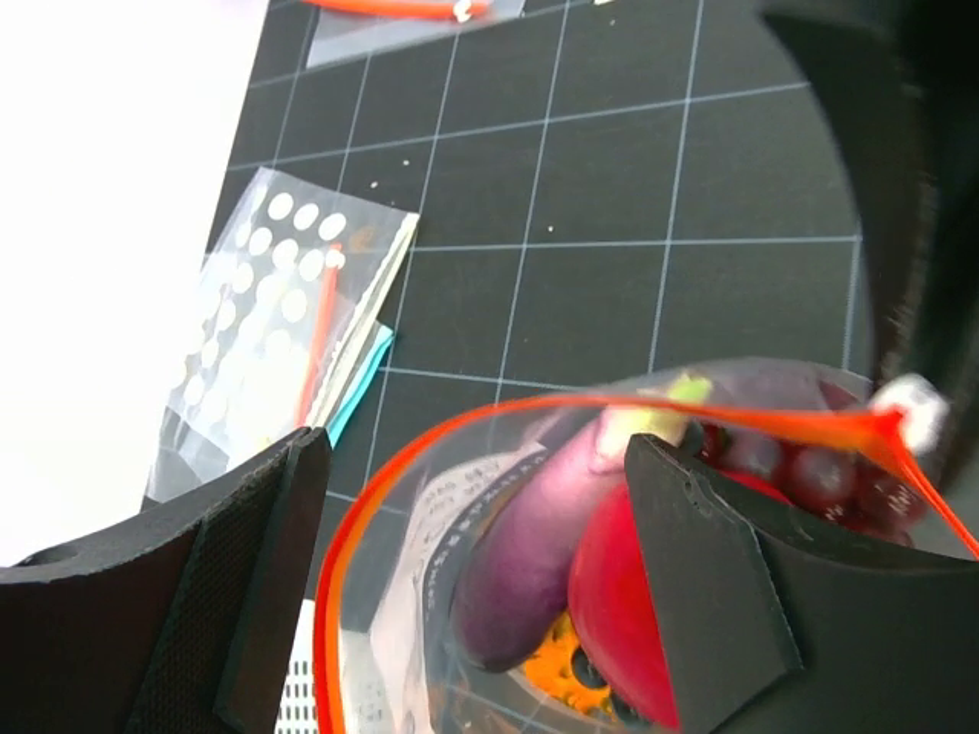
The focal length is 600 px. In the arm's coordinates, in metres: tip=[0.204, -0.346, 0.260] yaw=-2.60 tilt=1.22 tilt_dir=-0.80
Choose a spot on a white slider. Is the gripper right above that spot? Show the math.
White slider: pixel (909, 393)
Going straight down, the gripper lands at: (699, 501)
Error right in the image ≈ 0.092 m
Error up in the image ≈ 0.005 m
Image right, in the arm's axes = (cos(yaw), sin(yaw)) = (cos(-2.60), sin(-2.60)) = (-0.857, -0.516)
Image up, in the arm's axes = (-sin(yaw), cos(yaw)) = (0.516, -0.857)
Move = error right × image right + error up × image up = 0.092 × (-0.857, -0.516) + 0.005 × (0.516, -0.857) = (-0.076, -0.052) m
Target = tip + move = (0.204, -0.346) + (-0.076, -0.052) = (0.128, -0.398) m
Length of the move = √((-0.076)² + (-0.052)²) = 0.092 m
Lined up (within 0.02 m)? 0.092 ≥ 0.02, so no
